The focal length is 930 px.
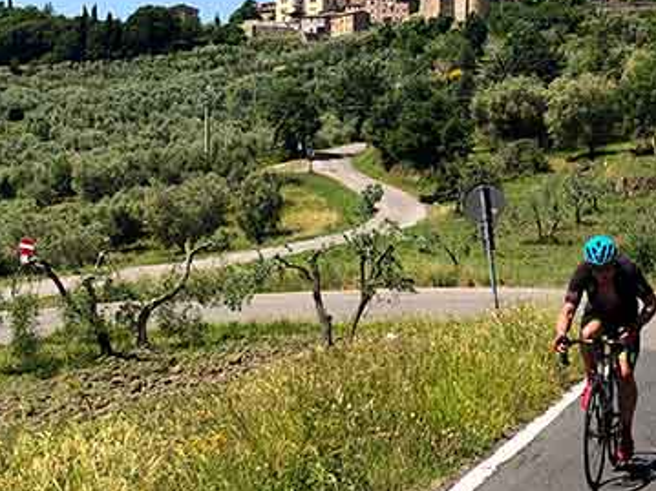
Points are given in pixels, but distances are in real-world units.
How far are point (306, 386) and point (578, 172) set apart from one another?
63.5 m

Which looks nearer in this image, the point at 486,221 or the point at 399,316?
the point at 486,221

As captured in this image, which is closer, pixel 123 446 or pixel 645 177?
pixel 123 446

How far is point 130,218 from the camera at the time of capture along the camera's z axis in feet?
199

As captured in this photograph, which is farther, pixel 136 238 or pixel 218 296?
pixel 136 238

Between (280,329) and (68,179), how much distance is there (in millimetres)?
47947

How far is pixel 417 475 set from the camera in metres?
6.71

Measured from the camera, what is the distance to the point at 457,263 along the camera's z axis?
38.3 meters

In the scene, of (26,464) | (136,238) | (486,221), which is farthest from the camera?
(136,238)

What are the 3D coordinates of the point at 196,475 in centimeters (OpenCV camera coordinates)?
(-79, 141, 592)

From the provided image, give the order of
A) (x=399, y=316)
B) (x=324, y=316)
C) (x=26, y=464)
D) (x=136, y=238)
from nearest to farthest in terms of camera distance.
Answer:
(x=26, y=464)
(x=324, y=316)
(x=399, y=316)
(x=136, y=238)

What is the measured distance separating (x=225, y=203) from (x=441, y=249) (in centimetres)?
2302

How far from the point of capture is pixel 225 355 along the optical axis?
77.0 feet

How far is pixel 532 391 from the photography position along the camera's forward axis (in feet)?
31.9

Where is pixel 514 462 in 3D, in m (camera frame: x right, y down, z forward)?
(1.48, 1.73, 7.30)

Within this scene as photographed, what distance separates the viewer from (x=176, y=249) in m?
57.5

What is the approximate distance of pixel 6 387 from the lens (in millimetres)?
22497

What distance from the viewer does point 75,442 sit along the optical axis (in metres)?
6.76

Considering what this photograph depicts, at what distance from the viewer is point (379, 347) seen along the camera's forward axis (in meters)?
11.6

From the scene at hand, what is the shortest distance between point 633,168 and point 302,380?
63.8m

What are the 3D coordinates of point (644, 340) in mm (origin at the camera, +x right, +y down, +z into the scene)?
(6258, 1896, 17865)

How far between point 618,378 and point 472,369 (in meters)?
2.99

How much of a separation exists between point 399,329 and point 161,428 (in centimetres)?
1111
